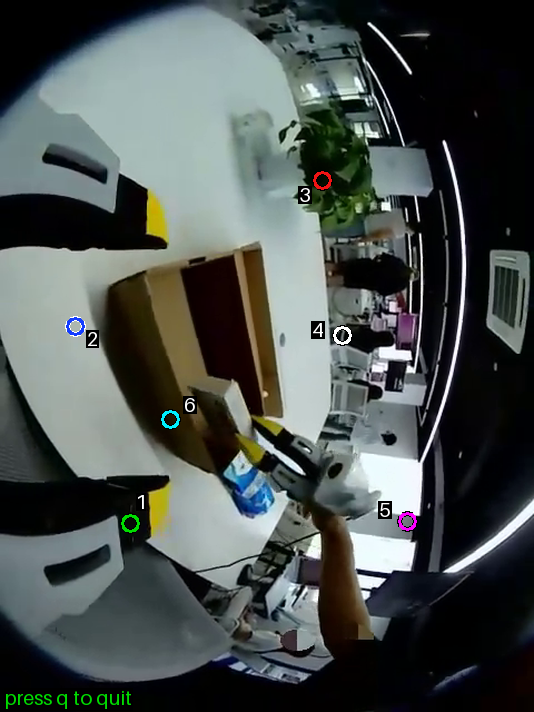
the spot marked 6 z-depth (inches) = 11.5
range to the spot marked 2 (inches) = 7.8
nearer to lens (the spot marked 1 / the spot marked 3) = spot marked 1
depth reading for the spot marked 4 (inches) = 106.4
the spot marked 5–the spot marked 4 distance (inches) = 179.0
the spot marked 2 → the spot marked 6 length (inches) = 6.9
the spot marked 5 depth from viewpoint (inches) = 145.6
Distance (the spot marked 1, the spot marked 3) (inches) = 24.3
